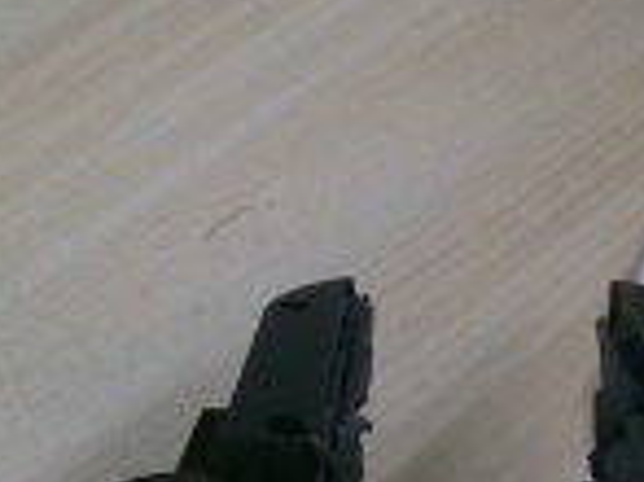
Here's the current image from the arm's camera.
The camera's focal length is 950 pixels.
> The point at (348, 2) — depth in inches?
6.8
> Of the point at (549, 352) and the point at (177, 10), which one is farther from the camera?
point at (177, 10)
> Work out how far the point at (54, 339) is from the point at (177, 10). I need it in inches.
2.5
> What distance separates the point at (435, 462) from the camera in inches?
5.0
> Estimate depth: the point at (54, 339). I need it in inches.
5.3
